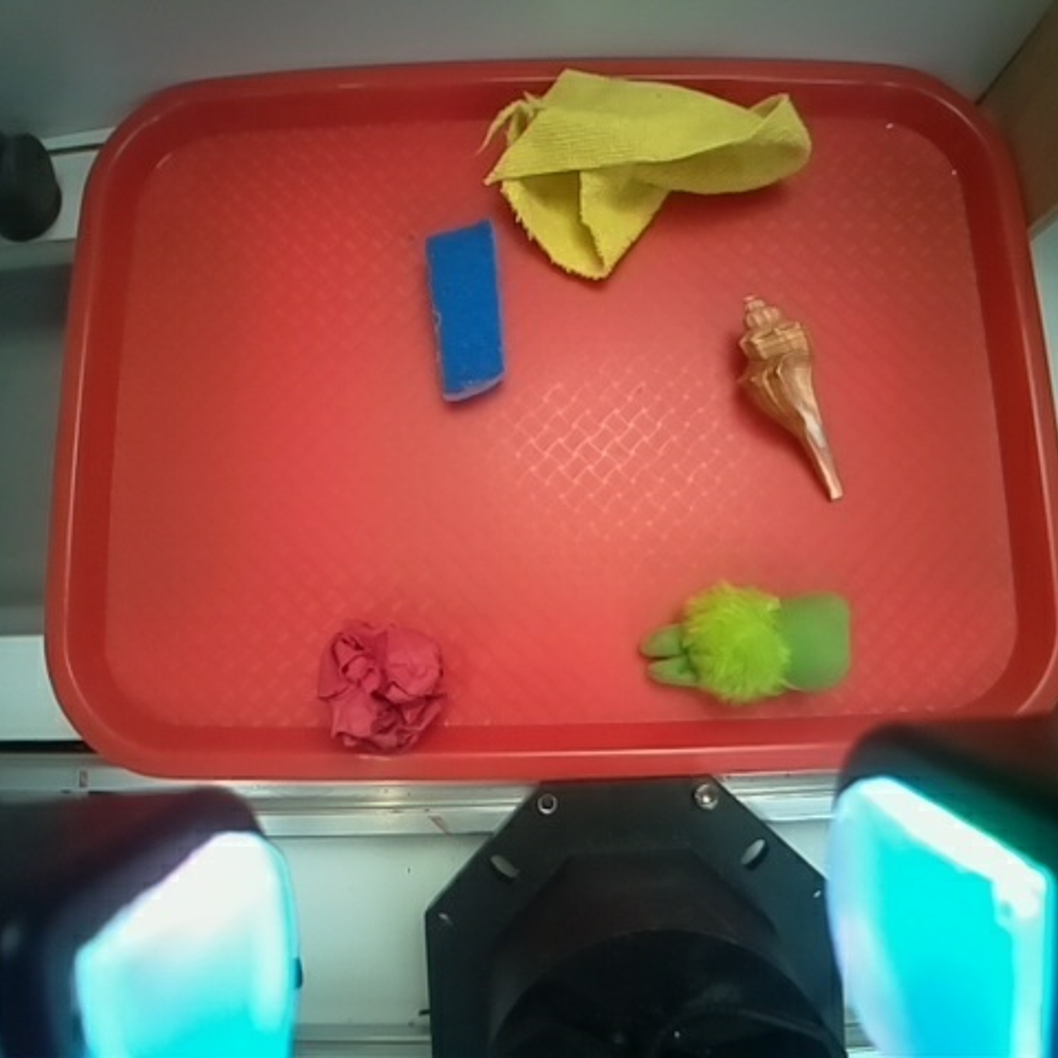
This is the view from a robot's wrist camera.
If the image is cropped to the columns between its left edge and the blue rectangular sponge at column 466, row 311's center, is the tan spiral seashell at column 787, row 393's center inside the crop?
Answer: no
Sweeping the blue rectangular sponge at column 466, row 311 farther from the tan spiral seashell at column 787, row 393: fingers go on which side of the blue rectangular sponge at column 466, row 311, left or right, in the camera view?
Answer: right
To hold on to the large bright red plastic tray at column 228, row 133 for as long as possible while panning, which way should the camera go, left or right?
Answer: left
